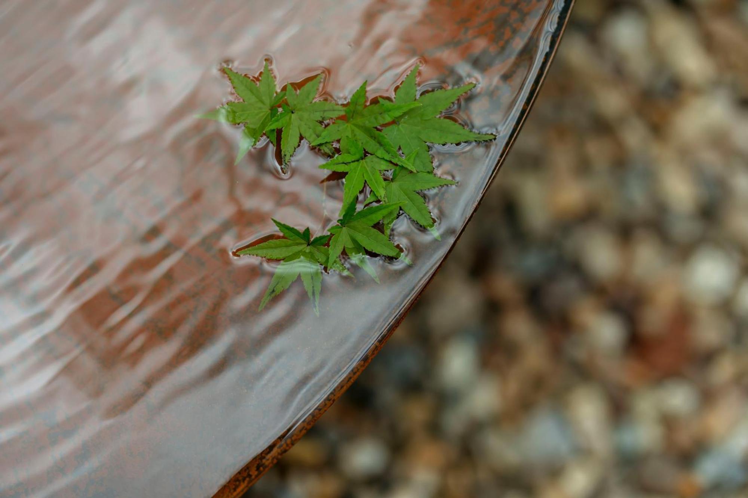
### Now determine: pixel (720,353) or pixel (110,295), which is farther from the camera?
Pixel (720,353)

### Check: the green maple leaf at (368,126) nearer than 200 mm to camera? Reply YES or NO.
NO

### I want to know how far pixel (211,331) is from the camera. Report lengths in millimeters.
413 mm

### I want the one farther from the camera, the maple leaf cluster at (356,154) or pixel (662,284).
Pixel (662,284)

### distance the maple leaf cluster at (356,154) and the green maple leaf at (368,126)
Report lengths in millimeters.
14 mm

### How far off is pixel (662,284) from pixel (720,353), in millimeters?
54 mm

